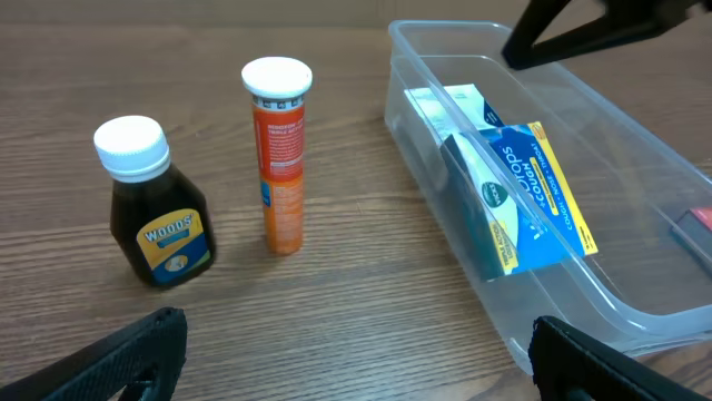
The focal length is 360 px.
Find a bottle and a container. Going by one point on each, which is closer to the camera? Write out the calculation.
Bottle: at (161, 228), depth ≈ 19.9 cm
Container: at (631, 291), depth ≈ 27.7 cm
Comparison: 19.9 < 27.7
Answer: bottle
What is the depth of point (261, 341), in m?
0.22
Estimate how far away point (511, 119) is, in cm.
37.1
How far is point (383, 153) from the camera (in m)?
0.36
